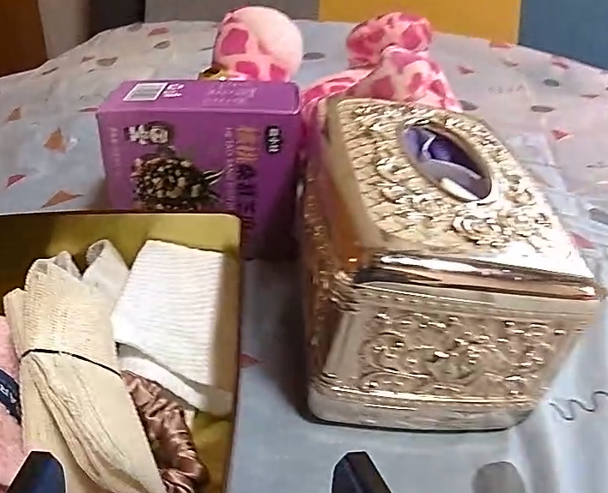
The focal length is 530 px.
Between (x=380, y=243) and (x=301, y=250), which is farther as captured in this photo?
(x=301, y=250)

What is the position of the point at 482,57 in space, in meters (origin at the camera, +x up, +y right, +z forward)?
(0.299, 0.289, 0.764)

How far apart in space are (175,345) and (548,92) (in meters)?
0.66

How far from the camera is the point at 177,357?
233 millimetres

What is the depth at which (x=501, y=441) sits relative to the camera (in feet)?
0.79

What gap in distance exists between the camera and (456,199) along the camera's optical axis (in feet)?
0.72

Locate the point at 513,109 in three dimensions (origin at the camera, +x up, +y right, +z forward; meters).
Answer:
(0.181, 0.275, 0.634)

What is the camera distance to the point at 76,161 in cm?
45.0

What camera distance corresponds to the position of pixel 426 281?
190mm

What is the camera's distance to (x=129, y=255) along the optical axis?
30.1cm

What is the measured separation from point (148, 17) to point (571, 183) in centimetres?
90.9

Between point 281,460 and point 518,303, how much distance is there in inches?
4.84

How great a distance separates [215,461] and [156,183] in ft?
0.57

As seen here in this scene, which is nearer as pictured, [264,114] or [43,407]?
[43,407]

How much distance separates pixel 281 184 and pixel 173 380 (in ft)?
0.46

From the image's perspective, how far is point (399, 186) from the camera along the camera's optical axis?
22.1 centimetres

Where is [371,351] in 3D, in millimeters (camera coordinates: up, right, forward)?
(-41, 28, 208)

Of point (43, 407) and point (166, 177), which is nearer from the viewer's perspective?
point (43, 407)

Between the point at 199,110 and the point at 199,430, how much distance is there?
175 millimetres

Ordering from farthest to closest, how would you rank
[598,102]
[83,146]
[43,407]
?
[598,102]
[83,146]
[43,407]

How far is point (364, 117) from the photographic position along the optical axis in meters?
0.28

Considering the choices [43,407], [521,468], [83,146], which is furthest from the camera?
[83,146]

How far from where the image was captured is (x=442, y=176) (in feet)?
0.77
